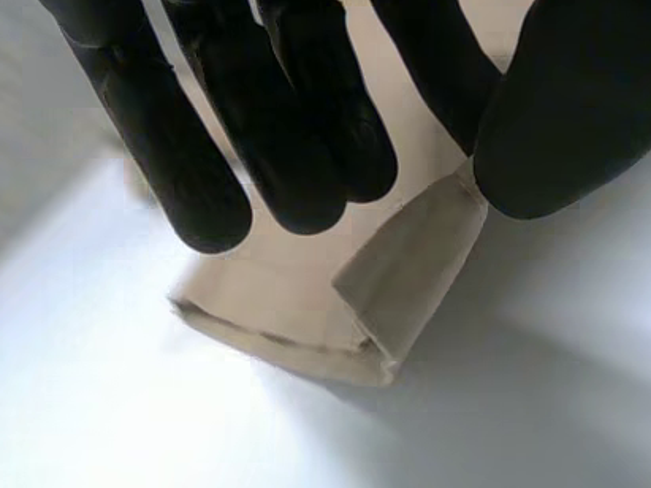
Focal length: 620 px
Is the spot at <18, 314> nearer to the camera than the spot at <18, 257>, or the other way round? the spot at <18, 314>
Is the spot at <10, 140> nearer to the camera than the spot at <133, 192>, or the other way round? the spot at <133, 192>
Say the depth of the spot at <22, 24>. roughly 67 cm
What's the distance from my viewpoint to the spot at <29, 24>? roughly 68 cm
